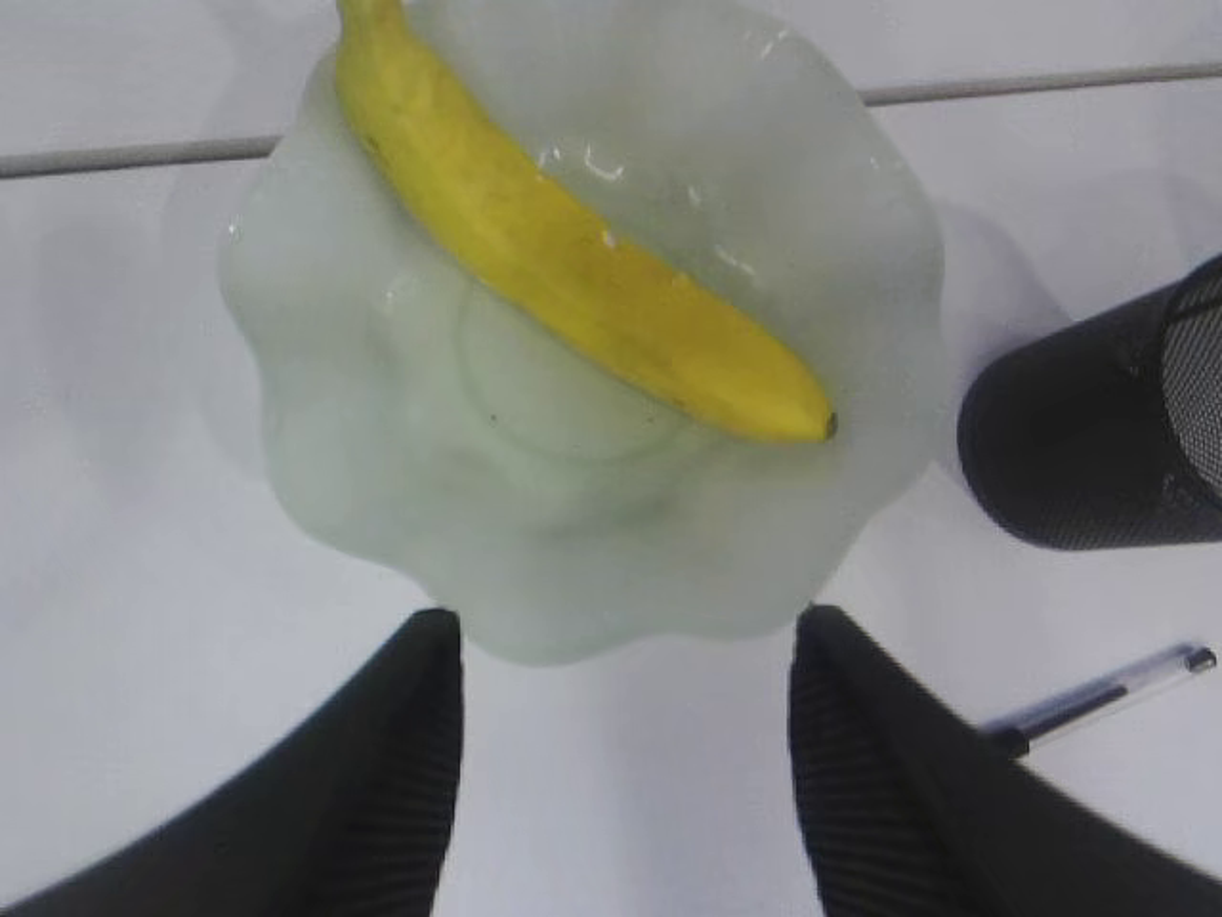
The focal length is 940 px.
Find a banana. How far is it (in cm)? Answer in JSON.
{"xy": [575, 268], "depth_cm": 29.8}
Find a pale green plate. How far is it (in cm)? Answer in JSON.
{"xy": [384, 480], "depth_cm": 30.4}
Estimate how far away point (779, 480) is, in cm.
30.5
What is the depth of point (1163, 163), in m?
0.382
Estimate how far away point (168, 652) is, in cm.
29.6
